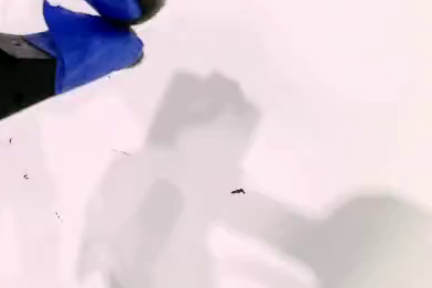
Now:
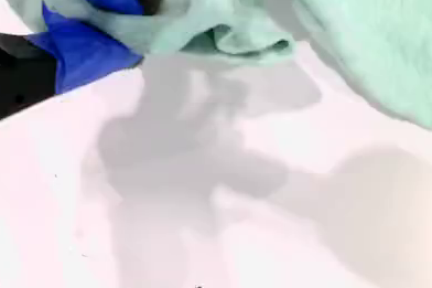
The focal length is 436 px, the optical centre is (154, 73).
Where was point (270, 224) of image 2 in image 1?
[344, 135]
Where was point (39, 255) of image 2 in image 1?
[75, 160]
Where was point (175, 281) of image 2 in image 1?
[223, 192]
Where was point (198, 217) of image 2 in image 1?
[263, 126]
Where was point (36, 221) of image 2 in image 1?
[80, 125]
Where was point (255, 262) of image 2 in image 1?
[319, 173]
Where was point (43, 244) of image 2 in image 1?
[82, 149]
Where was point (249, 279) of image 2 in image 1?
[309, 192]
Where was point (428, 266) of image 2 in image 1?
out of view
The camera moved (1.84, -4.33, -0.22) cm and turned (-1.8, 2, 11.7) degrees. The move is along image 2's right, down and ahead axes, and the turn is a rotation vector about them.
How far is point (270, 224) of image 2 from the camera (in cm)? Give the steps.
In image 1: (344, 135)
Lens distortion: small
With the camera's turn undone = (344, 135) rotated by (1.8, -2, -11.7) degrees = (333, 83)
Disparity in y = 83 − 224 = -141 px
Pixels from centre = 83 − 73 = 10 px
Depth = (focal length × move down − pixels from centre × move ahead) / disparity = (436 × (-4.33) − 10 × (-0.22)) / (-141) = (-1887.88 − (-2.2)) / (-141) = -1885.68 / (-141) = 13.4 cm
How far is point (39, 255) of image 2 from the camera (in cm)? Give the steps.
In image 1: (75, 160)
Lens distortion: small
With the camera's turn undone = (75, 160) rotated by (1.8, -2, -11.7) degrees = (78, 162)
Disparity in y = 162 − 255 = -93 px
Pixels from centre = 162 − 73 = 89 px
Depth = (focal length × move down − pixels from centre × move ahead) / disparity = (436 × (-4.33) − 89 × (-0.22)) / (-93) = (-1887.88 − (-19.58)) / (-93) = -1868.3 / (-93) = 20.1 cm
